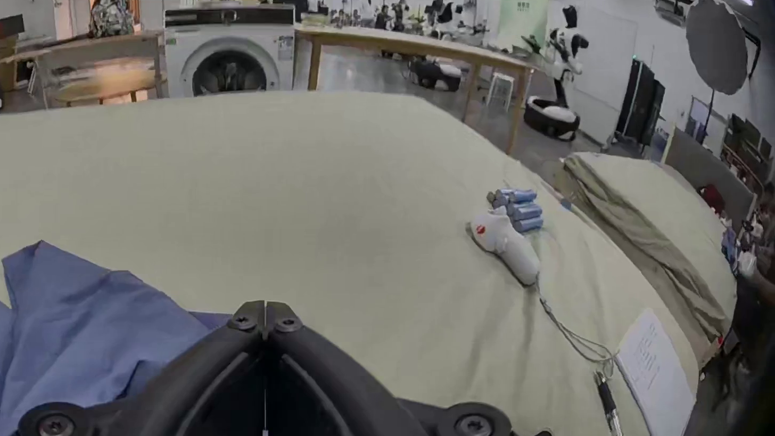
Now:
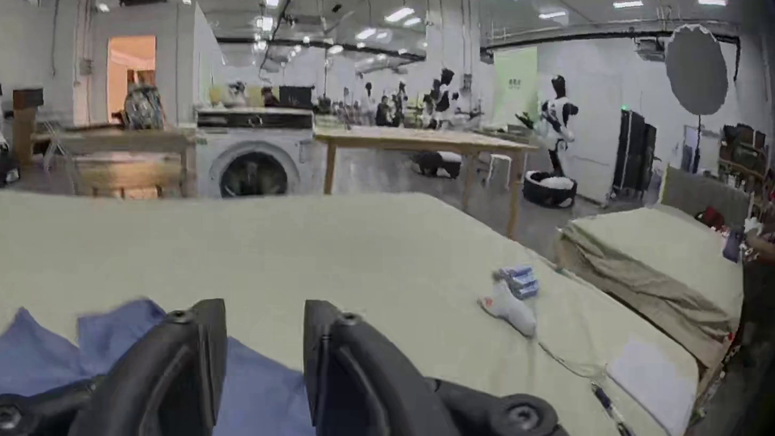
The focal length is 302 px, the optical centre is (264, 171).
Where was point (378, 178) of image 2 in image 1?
[373, 85]
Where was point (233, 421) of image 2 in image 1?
[112, 369]
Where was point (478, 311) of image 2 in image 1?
[468, 243]
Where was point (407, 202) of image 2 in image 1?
[395, 103]
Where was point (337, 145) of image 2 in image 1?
[321, 43]
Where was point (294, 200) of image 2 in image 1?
[260, 97]
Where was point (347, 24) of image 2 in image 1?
out of view
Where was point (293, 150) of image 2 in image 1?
[272, 47]
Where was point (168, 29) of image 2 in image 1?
out of view
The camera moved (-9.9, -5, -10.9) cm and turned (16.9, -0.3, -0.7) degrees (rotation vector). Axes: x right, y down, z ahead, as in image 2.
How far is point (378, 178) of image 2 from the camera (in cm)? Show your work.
In image 1: (373, 85)
Lens distortion: too large to triangulate
Estimated depth ≈ 403.6 cm
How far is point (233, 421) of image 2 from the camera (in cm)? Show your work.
In image 1: (112, 369)
Lens distortion: too large to triangulate
Estimated depth ≈ 25.6 cm
